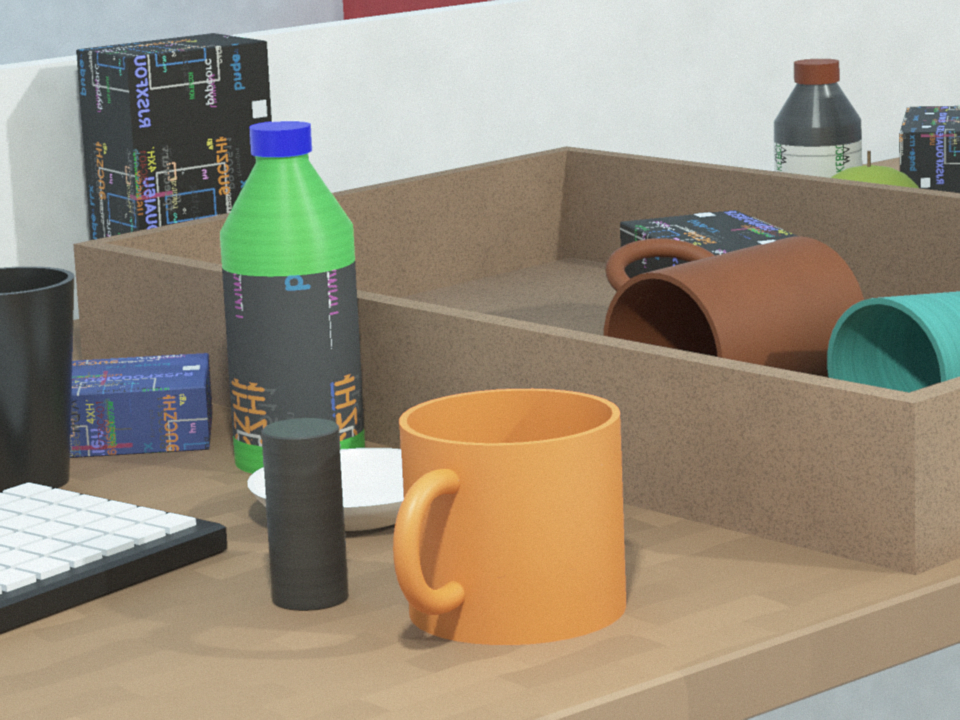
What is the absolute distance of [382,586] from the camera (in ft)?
3.88

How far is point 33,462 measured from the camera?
4.399ft

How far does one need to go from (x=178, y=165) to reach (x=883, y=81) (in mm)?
728

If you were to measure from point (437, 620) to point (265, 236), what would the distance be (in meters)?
0.28

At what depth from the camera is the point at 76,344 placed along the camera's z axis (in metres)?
1.66

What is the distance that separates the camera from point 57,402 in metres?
1.34

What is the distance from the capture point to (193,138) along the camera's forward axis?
5.466ft

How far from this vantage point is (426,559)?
1.11 metres

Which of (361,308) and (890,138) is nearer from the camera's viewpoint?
(361,308)

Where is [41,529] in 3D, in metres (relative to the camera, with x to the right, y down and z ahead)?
(-0.195, 0.075, 1.228)

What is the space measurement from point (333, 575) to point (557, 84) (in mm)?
870

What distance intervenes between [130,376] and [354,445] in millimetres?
138

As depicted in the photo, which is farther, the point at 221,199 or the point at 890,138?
the point at 890,138

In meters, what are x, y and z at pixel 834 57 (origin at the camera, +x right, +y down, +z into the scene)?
(0.275, -0.235, 2.143)

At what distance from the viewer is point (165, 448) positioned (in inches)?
55.52

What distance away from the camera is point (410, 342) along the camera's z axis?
4.517ft

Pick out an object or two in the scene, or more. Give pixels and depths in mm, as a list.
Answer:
- box [141,405]: 1404 mm
- mug [511,516]: 1090 mm
